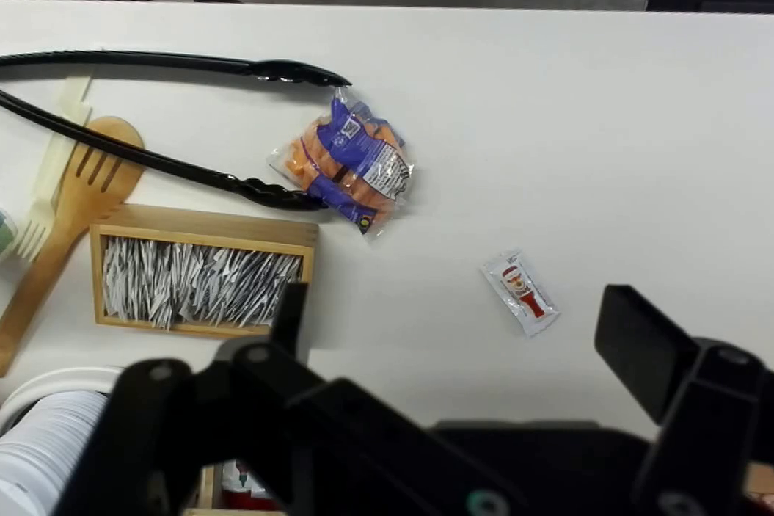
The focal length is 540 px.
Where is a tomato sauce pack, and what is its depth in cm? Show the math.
Position in the image: (521, 293)
Endpoints: (504, 303), (535, 283)
Span in pixels = √((535 - 504)² + (303 - 283)²) = 37 px
Real span ≈ 3.5 cm
Distance = focal length · real span / span in pixels = 540 · 3.5 / 37 = 51.1 cm
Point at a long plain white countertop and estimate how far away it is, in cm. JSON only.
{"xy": [655, 150], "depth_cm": 46.0}
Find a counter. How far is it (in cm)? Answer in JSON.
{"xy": [611, 157], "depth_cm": 46.2}
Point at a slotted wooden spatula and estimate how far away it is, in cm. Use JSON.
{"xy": [66, 233], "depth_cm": 47.8}
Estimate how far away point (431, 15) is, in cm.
42.0
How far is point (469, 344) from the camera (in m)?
0.53
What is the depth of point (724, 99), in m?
0.44
